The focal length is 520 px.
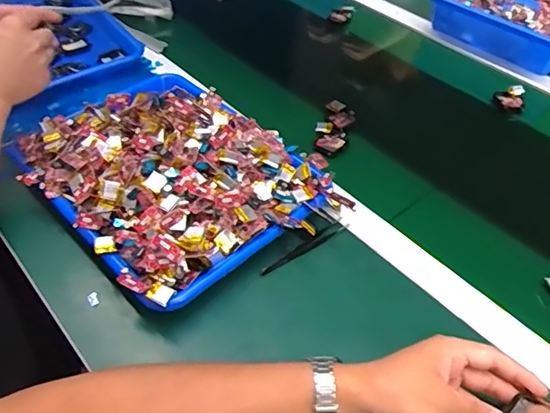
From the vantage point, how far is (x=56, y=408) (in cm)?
37.0

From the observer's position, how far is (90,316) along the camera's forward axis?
0.509 meters

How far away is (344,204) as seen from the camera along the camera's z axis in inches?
22.20

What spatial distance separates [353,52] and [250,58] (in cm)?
60.8

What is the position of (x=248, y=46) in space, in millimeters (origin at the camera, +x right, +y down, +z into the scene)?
(-85, -518, 1696)

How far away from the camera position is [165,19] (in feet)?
3.022

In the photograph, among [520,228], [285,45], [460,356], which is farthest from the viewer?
[285,45]

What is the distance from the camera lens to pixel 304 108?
3.329 ft

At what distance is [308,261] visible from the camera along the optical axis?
1.841 feet

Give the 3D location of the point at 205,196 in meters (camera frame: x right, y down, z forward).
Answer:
(-0.069, -0.010, 0.519)

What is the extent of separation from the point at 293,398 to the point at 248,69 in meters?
0.675

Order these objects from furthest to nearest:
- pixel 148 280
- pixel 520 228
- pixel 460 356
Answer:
pixel 520 228
pixel 148 280
pixel 460 356

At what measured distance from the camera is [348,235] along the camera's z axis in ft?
1.881

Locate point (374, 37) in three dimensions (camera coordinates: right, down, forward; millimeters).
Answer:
(230, -391, 1201)

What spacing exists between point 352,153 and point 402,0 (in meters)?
0.497

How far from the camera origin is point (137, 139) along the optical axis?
0.573 m

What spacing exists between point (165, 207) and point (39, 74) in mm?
239

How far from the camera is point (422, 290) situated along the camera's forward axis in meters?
0.580

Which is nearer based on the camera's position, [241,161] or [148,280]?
[148,280]

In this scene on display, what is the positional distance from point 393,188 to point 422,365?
277mm

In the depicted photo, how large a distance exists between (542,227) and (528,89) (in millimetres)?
562

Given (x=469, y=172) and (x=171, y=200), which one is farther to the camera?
(x=469, y=172)

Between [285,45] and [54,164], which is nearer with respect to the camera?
[54,164]
